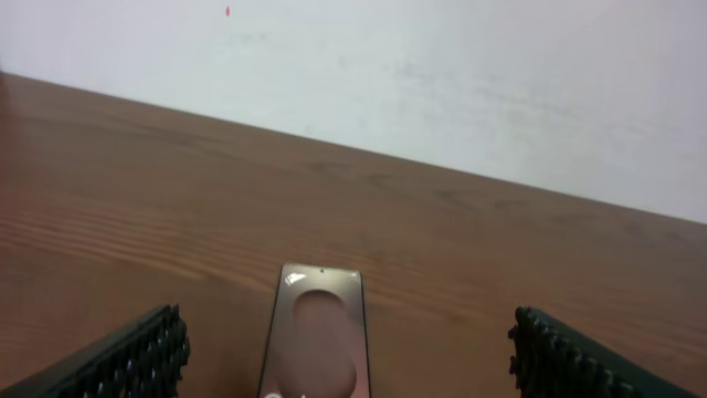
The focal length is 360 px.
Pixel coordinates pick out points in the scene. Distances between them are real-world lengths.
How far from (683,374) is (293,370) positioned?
37.4 centimetres

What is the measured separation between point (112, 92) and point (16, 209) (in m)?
0.307

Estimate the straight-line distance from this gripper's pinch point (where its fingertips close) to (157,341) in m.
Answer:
0.047

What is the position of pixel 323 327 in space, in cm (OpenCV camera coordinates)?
(-2.8, 10.6, 29.6)

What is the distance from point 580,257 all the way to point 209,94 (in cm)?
59.4

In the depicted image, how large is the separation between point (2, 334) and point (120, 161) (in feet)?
0.782

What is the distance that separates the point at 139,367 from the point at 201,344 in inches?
8.21

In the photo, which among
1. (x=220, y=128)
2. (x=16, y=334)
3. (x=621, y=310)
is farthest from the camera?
(x=220, y=128)

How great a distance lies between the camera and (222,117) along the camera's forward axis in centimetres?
58.3

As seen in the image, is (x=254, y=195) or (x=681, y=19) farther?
(x=681, y=19)

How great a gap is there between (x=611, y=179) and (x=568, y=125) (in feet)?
0.491

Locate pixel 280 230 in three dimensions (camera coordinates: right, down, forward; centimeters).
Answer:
(-8.3, 3.3, 38.7)

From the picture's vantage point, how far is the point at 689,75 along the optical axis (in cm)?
55.3

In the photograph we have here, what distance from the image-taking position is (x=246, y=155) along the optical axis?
0.508 m

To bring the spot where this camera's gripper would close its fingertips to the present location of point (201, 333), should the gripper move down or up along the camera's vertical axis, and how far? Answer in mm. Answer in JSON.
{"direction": "down", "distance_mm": 67}

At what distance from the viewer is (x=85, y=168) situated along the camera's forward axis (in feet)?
1.315

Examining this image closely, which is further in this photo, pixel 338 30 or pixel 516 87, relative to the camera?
pixel 516 87

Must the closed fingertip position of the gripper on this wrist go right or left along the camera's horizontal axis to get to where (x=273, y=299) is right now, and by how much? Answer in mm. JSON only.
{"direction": "left", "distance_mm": 71}

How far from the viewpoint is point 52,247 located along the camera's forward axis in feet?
0.988

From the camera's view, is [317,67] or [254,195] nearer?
[254,195]

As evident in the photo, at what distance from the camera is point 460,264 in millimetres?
409

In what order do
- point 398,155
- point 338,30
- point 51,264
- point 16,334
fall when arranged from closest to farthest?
point 16,334 < point 51,264 < point 338,30 < point 398,155

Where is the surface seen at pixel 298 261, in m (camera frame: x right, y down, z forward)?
(-0.057, 0.061, 0.354)

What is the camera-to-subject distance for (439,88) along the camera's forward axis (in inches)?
22.06

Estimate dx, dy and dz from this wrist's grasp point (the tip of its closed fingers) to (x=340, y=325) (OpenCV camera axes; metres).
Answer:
(-0.012, 0.072, 0.207)

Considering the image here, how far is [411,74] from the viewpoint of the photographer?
0.548 meters

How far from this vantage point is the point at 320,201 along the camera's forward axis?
45.3 cm
